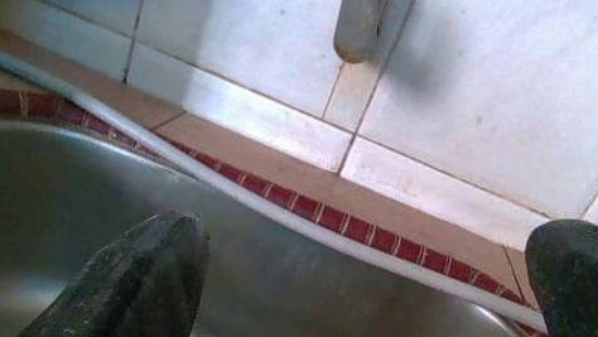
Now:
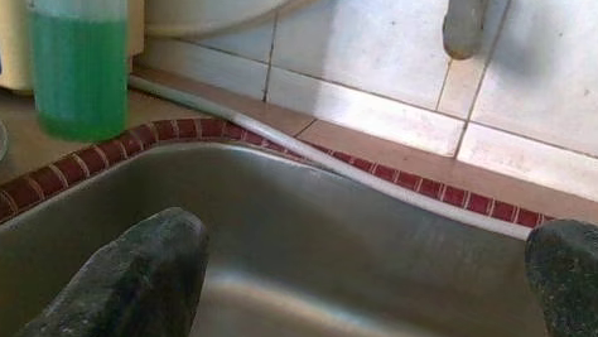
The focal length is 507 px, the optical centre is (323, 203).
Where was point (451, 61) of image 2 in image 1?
[342, 65]
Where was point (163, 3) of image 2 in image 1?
out of view
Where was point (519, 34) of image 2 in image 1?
[417, 46]
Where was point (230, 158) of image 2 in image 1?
[62, 145]
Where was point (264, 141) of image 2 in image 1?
[111, 131]
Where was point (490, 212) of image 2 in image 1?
[369, 240]
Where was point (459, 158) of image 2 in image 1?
[343, 175]
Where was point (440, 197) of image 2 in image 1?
[316, 218]
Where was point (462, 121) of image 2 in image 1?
[349, 134]
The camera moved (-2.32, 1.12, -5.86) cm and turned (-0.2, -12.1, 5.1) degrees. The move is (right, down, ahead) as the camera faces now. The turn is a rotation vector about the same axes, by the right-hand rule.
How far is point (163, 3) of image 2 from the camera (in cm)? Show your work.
Same point in image 1: out of view, so can't triangulate
Depth ≈ 48.2 cm
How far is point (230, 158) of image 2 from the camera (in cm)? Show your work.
Same point in image 1: (62, 145)
Lens distortion: small
Without the rotation = (62, 145) rotated by (0.2, 12.1, -5.1) degrees = (182, 165)
Disparity in x = 182 - 230 = -48 px
Pixels from centre = 182 - 323 = -141 px
Depth = (focal length * move right - pixels from centre * move ahead) / disparity = (507 * (-2.32) - (-141) * (-5.86)) / (-48) = (-1176.24 - 826.26) / (-48) = -2002.5 / (-48) = 41.7 cm
